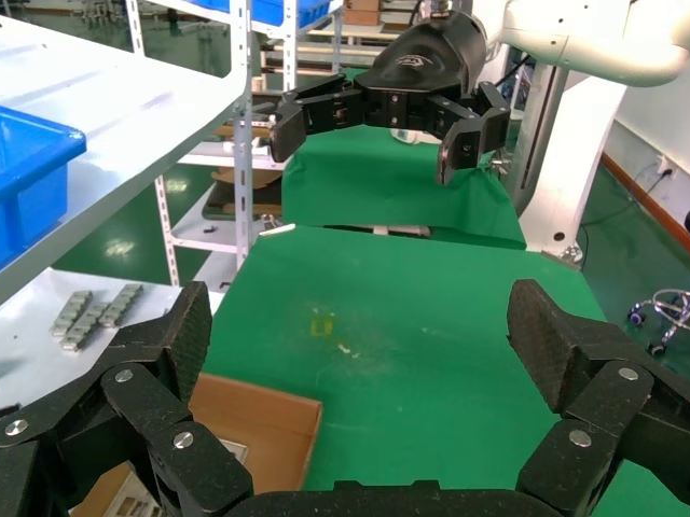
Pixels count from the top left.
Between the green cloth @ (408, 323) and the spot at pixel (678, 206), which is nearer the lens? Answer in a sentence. Of the spot at pixel (678, 206) and the green cloth @ (408, 323), nearest the camera position is the green cloth @ (408, 323).
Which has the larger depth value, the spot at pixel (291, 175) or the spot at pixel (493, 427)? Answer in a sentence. Of the spot at pixel (291, 175) and the spot at pixel (493, 427), the more remote from the camera is the spot at pixel (291, 175).
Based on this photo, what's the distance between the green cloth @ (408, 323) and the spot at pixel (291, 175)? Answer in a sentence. The green cloth @ (408, 323) and the spot at pixel (291, 175) are 0.78 m apart.
